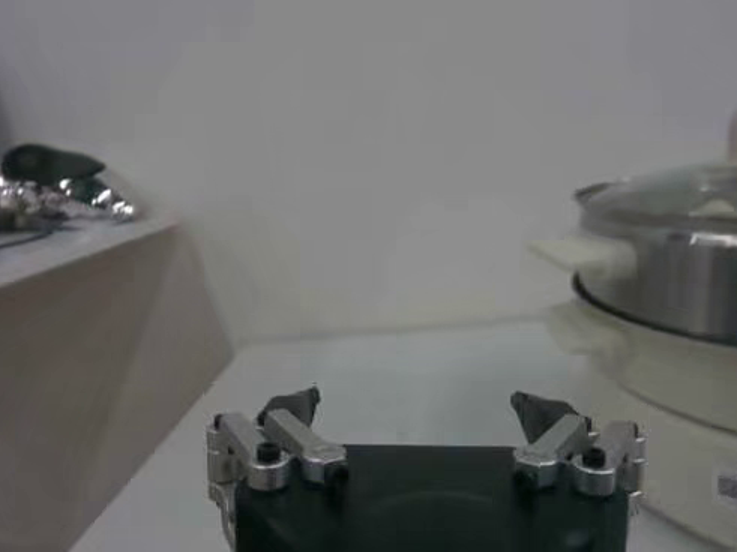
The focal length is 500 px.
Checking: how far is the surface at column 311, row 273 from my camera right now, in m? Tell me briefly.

About 0.752m from the camera.

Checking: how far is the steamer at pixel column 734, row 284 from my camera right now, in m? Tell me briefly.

About 0.245m from the camera.

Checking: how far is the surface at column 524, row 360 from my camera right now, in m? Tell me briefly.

About 0.600m from the camera.

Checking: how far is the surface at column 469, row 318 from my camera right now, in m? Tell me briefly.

About 0.736m from the camera.

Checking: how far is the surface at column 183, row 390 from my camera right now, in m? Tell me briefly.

About 0.830m from the camera.

